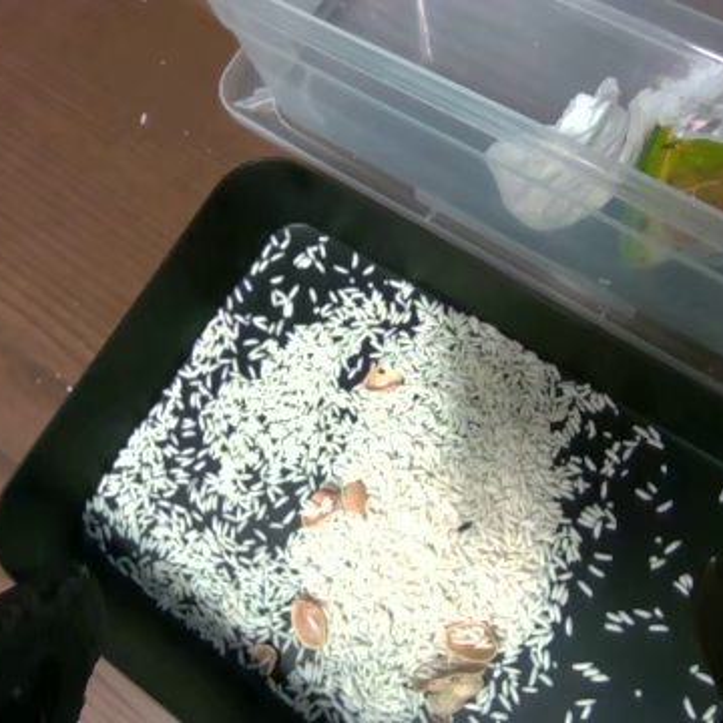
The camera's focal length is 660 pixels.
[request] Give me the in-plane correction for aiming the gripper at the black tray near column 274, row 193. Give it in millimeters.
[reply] Left by 49 millimetres, up by 16 millimetres.
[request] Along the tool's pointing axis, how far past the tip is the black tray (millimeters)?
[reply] Approximately 205 millimetres.
